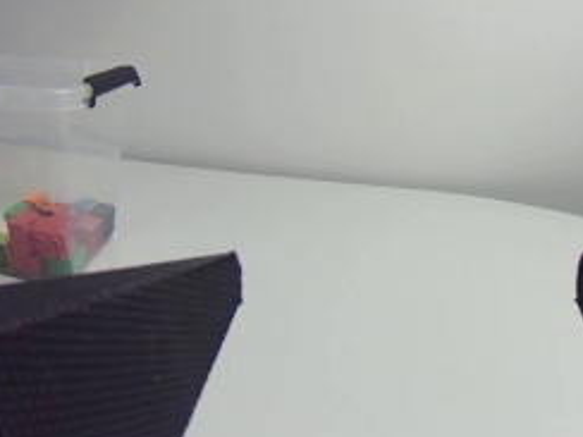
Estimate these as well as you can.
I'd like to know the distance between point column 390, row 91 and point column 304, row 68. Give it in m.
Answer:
Around 0.130 metres.
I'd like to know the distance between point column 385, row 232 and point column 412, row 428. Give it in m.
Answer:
Around 0.330 metres.
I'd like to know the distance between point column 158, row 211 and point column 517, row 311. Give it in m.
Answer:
Around 0.419 metres.
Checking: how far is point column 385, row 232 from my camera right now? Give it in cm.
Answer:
Around 63.7 centimetres.
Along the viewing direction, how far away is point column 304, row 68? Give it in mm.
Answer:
Around 763 millimetres.
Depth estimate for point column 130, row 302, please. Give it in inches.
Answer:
Around 2.9 inches.
